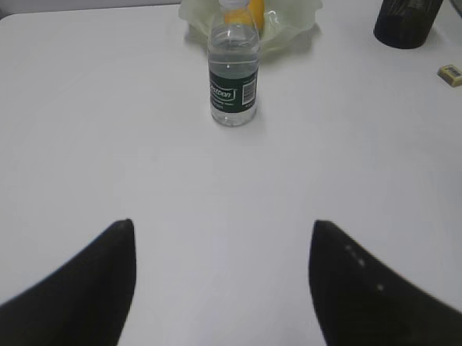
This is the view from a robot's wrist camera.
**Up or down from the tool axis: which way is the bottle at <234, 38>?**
Move up.

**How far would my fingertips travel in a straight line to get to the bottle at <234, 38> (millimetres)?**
Close to 322 mm.

